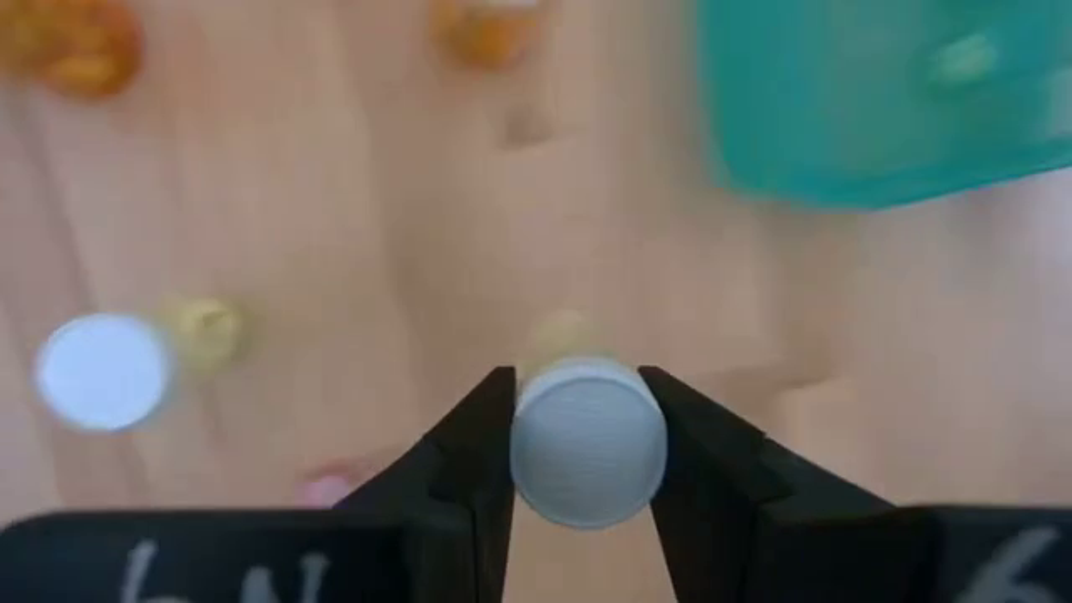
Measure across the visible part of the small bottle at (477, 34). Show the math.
True span ≈ 3.5 cm
Opposite edges: (434, 34), (538, 34)
Span in the image = 538 - 434 = 104 px
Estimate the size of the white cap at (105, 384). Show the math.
True span ≈ 2.5 cm
Opposite edges: (105, 314), (105, 429)
Span in the image = 429 - 314 = 115 px
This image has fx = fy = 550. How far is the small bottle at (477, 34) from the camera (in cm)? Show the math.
Distance from the camera = focal length · true span / span in the image = 550 · 3.5 / 104 = 18.5 cm
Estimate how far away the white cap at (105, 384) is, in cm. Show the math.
Distance from the camera = focal length · true span / span in the image = 550 · 2.5 / 115 = 12.0 cm
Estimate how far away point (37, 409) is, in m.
0.167
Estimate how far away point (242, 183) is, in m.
0.171
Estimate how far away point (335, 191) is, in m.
0.177
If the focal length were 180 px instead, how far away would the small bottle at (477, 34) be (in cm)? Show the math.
Distance from the camera = focal length · true span / span in the image = 180 · 3.5 / 104 = 6.1 cm
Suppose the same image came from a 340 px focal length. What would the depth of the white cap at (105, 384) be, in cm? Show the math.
Distance from the camera = focal length · true span / span in the image = 340 · 2.5 / 115 = 7.4 cm
